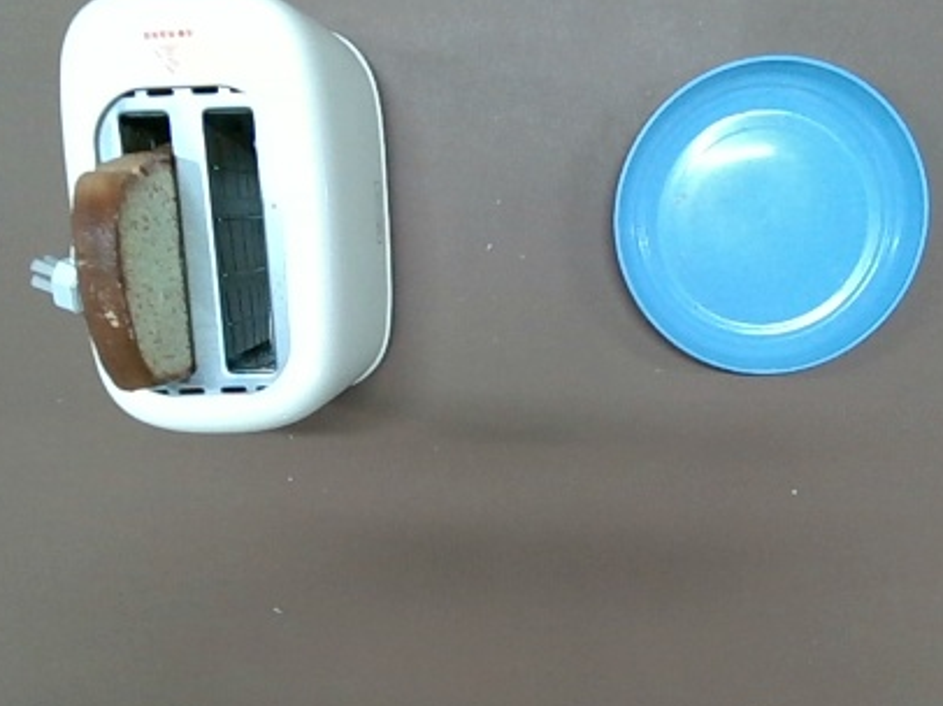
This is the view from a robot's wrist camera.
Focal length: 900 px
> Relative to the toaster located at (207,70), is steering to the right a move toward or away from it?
away from
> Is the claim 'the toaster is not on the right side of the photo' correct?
yes
